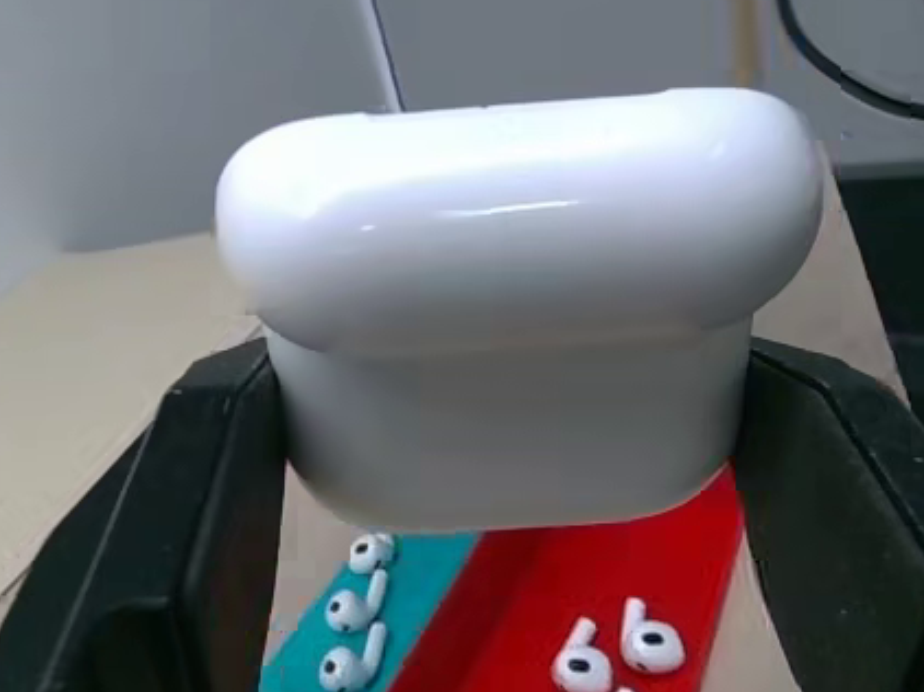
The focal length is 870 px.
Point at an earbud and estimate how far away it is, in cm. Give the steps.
Position in the image: (651, 644)
Endpoints: (621, 633), (680, 639)
Size in the image = sqrt((680 - 621)^2 + (639 - 633)^2) = 59 px
True size: about 1.7 cm
Distance from the camera = focal length * true size / size in the image = 870 * 1.7 / 59 = 25.1 cm
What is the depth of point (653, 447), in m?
0.090
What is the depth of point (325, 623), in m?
0.306
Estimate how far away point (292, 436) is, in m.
0.093
